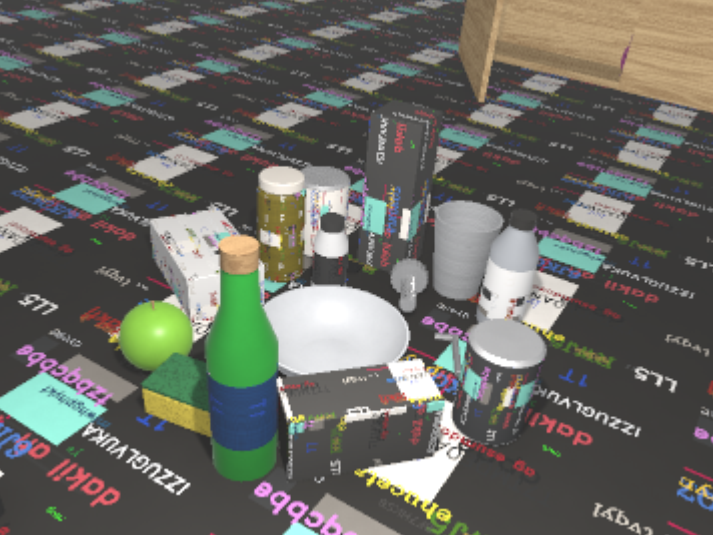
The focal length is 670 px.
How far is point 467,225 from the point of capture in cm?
90.3

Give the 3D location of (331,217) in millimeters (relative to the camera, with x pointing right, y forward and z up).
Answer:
(-31, 829, 60)

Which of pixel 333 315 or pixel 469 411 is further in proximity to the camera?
pixel 333 315

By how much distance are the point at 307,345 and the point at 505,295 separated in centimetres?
24.4

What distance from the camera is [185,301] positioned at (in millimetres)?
801

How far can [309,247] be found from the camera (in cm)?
93.5

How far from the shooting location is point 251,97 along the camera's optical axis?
1.50 m

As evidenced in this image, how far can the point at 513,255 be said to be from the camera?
0.78 m

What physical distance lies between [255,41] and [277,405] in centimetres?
151.8

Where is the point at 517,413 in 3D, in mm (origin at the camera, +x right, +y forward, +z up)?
(156, 641, -142)

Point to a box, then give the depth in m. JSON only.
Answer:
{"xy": [397, 183], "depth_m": 0.863}

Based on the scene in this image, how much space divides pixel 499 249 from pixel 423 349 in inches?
5.79

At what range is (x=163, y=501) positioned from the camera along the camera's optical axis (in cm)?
57.5

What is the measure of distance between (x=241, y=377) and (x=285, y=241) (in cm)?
33.5

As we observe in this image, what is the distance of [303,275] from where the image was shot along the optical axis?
907mm

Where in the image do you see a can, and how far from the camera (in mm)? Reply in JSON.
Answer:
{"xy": [497, 381], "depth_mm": 617}

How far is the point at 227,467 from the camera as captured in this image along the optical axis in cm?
59.5

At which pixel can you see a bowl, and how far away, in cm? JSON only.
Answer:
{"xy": [335, 329], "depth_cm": 79.7}
